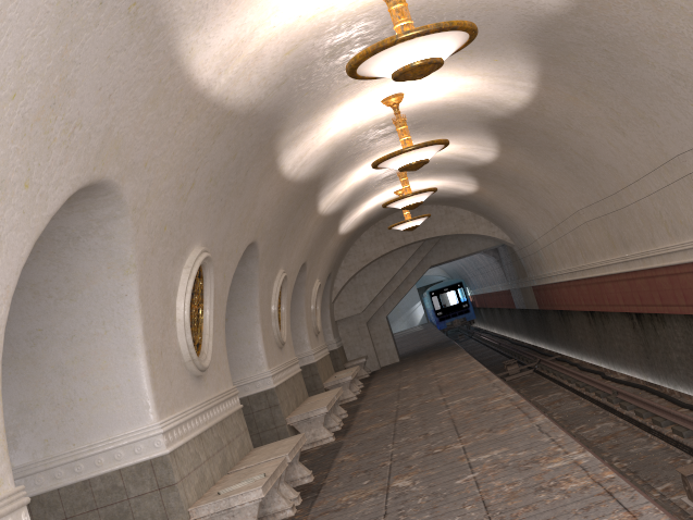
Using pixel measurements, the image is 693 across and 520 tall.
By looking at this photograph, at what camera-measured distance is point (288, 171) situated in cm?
1198

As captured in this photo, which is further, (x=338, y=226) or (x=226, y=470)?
(x=338, y=226)

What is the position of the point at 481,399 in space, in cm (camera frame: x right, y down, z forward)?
(182, 188, 1292)

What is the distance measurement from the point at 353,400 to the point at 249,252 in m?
7.52

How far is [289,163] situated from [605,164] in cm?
434

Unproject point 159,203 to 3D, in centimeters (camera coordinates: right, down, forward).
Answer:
(-145, -44, 761)

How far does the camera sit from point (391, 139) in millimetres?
14783

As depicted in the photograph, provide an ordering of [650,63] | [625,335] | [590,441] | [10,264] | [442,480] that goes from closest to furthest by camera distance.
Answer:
[10,264]
[442,480]
[650,63]
[590,441]
[625,335]

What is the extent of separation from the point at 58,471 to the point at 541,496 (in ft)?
12.3

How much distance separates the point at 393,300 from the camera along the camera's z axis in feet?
93.7

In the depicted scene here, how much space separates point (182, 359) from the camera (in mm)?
8833

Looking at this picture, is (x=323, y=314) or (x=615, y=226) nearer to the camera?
(x=615, y=226)

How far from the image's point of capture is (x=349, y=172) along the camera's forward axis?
15771 millimetres

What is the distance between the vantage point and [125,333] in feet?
25.0

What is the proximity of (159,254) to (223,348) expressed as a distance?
9.82ft

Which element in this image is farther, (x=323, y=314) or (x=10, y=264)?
(x=323, y=314)

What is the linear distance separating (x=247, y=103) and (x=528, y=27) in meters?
2.86

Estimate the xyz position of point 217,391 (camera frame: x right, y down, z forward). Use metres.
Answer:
(-1.32, 1.34, 10.02)

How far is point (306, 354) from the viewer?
19611mm

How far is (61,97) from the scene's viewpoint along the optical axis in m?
5.15

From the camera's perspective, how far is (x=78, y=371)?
768cm

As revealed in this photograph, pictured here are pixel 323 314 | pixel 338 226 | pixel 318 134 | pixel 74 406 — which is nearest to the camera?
pixel 74 406

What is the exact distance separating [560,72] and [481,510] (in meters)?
5.49
